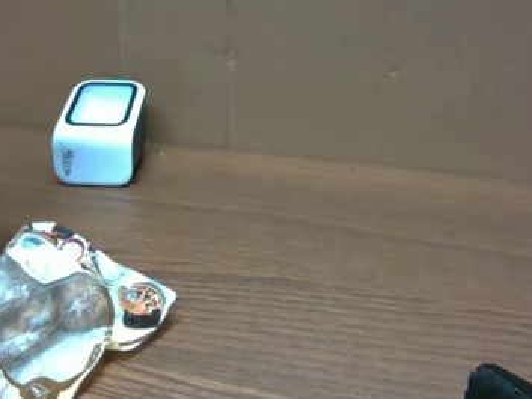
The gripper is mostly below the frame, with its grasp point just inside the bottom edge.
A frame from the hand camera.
Ignoring sideways offset, the packet near column 55, row 306 is ahead of the fingertips along the approach axis by 20 centimeters.
The lateral offset of the packet near column 55, row 306 from the gripper fingertips is 12 centimeters to the left.
